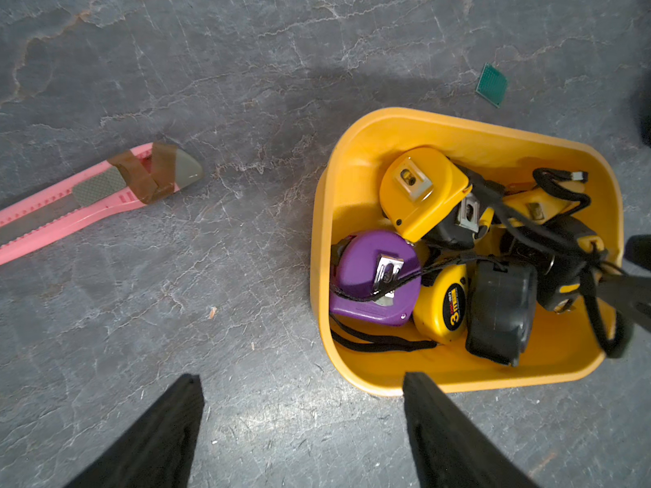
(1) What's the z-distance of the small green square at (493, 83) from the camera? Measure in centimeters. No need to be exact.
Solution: 26 cm
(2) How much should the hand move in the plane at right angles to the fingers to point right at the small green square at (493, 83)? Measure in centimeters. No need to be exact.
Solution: right: 19 cm, up: 9 cm
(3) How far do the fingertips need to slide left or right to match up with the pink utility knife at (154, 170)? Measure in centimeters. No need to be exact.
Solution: left: 9 cm
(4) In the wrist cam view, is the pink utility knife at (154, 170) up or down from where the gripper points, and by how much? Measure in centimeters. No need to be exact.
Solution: up: 4 cm
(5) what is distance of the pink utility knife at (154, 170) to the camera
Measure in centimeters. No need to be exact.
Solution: 18 cm
